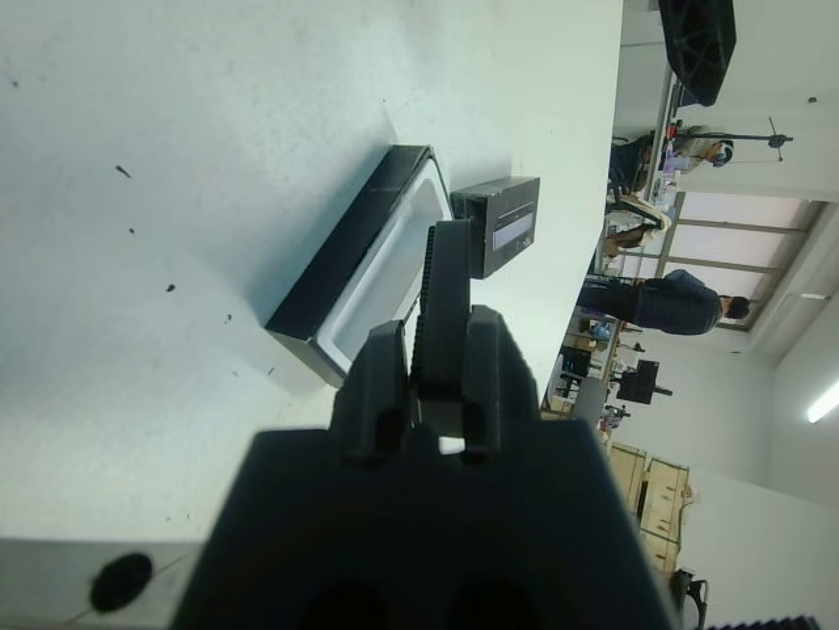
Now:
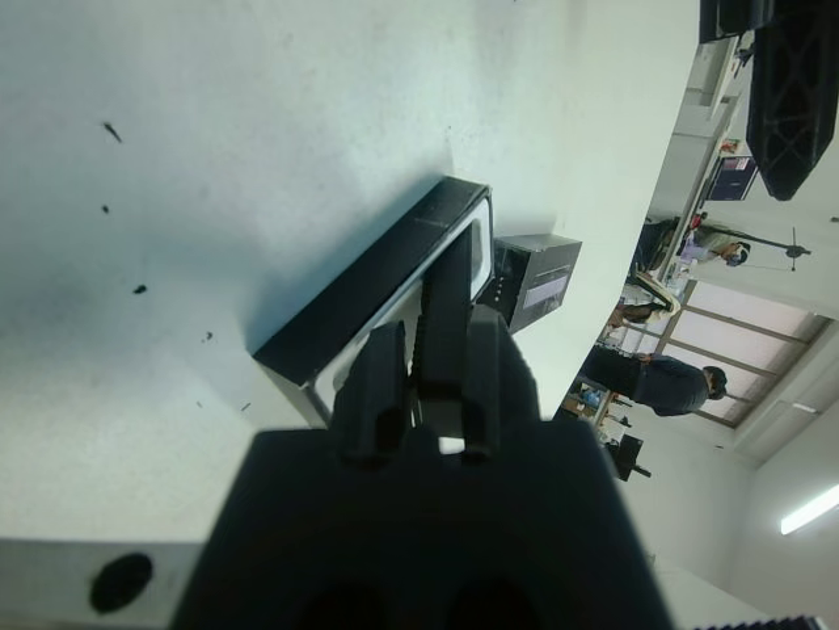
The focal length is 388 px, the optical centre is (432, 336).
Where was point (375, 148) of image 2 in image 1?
[323, 136]
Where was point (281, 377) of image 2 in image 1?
[289, 338]
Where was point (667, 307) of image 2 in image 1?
[658, 225]
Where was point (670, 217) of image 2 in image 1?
[645, 132]
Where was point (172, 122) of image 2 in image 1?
[162, 154]
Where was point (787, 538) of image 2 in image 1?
[815, 426]
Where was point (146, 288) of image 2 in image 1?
[174, 286]
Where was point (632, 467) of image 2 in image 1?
[653, 390]
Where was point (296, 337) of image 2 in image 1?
[296, 306]
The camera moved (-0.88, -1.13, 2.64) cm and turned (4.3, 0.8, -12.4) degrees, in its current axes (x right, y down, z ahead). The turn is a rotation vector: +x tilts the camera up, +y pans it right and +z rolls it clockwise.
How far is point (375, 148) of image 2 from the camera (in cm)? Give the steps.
Same point in image 1: (323, 136)
Lens distortion: small
Corrected for the turn = (323, 136) rotated by (-4.3, -0.8, 12.4) degrees = (362, 152)
Parallax in x = 362 − 375 = -13 px
Pixels from centre = 362 − 432 = -70 px
Depth = (focal length × move right − pixels from centre × move ahead) ÷ parallax = (388 × (-0.88) − (-70) × 2.64) ÷ (-13) = (-341.44 − (-184.8)) ÷ (-13) = -156.64 ÷ (-13) = 12.0 cm
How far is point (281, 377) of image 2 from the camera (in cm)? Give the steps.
Same point in image 1: (289, 338)
Lens distortion: small
Corrected for the turn = (289, 338) rotated by (-4.3, -0.8, 12.4) degrees = (283, 335)
Parallax in y = 335 − 377 = -42 px
Pixels from centre = 335 − 336 = -1 px
Depth = (focal length × move down − pixels from centre × move ahead) ÷ parallax = (388 × (-1.13) − (-1) × 2.64) ÷ (-42) = (-438.44 − (-2.64)) ÷ (-42) = -435.8 ÷ (-42) = 10.4 cm
